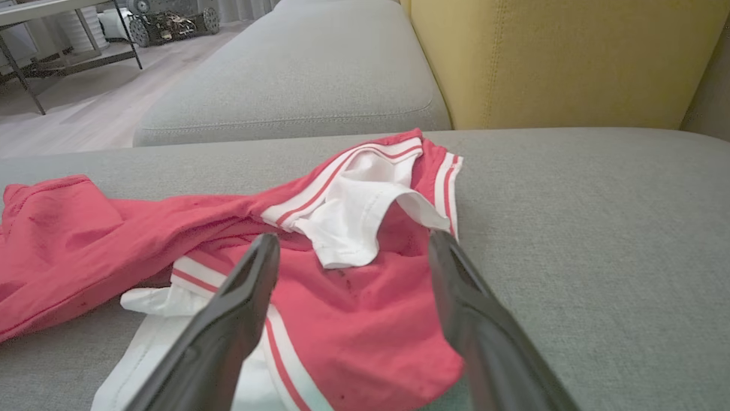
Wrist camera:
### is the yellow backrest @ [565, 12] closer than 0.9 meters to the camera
Yes.

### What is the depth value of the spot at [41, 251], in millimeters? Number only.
251

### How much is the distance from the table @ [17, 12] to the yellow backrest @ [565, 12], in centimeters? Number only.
225.5

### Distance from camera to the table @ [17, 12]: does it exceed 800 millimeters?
Yes.

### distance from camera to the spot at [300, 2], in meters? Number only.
1.538

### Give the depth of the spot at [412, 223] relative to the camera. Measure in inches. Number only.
9.1

